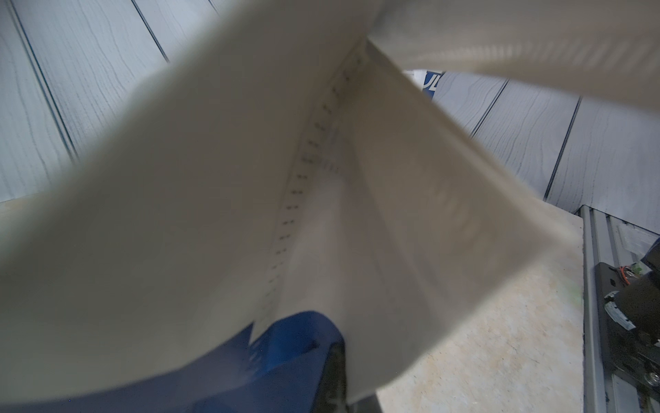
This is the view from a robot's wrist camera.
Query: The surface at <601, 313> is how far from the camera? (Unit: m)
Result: 0.317
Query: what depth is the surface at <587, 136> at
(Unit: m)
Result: 0.478
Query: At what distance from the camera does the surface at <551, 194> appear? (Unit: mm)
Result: 555
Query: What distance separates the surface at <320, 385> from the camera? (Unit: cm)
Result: 6.5
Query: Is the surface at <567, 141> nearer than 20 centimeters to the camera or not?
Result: No.
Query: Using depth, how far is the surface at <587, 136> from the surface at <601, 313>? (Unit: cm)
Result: 36.0
